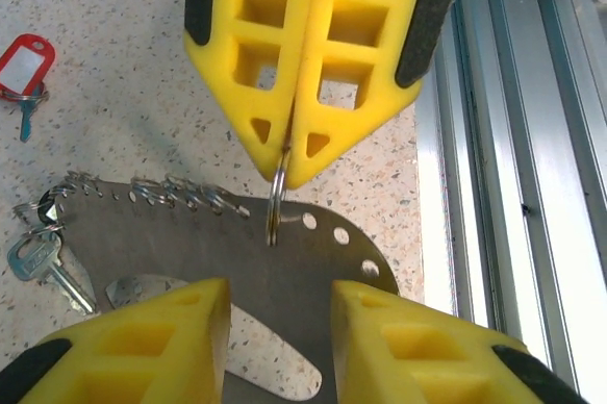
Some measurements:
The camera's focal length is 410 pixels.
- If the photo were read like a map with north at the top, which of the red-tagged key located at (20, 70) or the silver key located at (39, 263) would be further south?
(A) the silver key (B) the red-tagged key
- A
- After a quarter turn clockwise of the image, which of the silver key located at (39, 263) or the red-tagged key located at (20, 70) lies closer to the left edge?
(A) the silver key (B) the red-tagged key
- A
